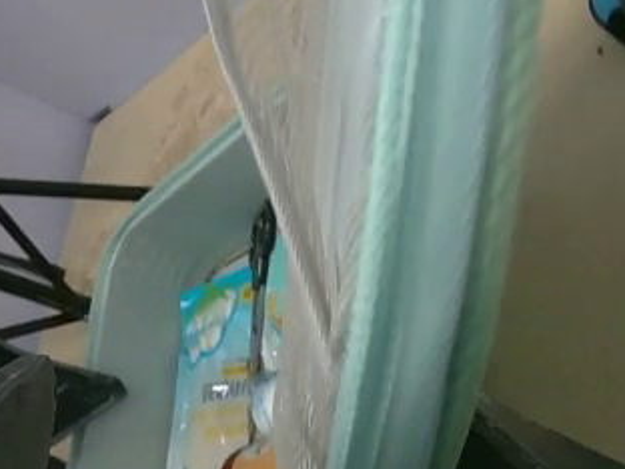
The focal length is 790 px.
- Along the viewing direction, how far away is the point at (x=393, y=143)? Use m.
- Around 0.082 m
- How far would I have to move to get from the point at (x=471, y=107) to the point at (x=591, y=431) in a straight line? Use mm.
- Around 238 mm
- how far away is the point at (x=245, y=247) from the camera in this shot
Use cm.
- Around 48.8 cm
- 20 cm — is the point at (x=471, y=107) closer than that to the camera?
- Yes
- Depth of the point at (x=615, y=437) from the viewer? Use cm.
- Around 28.0 cm
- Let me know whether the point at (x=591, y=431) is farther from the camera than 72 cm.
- No
